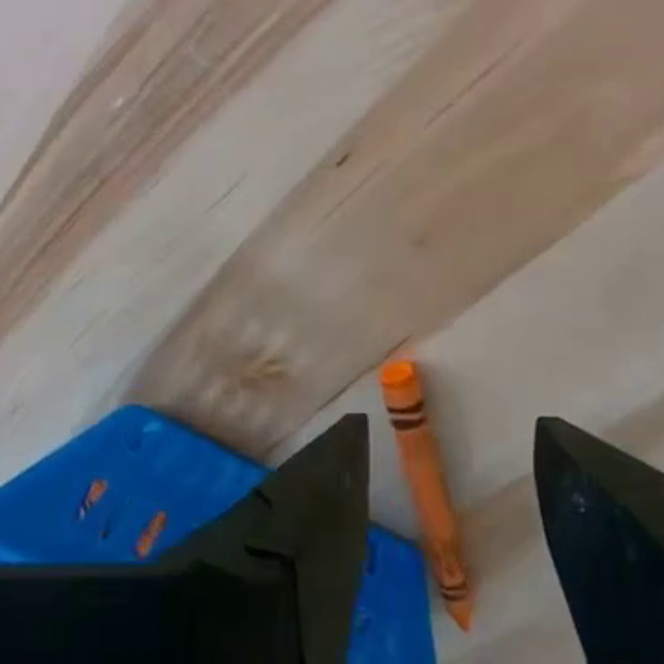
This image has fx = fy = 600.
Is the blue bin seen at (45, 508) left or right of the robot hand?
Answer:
Left for the blue bin seen at (45, 508).
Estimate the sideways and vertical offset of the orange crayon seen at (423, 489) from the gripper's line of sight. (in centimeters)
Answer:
The move is 0.4 centimeters left and 3.2 centimeters down.
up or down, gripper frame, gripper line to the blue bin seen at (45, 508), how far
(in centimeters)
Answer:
Should be 1.5 centimeters down.
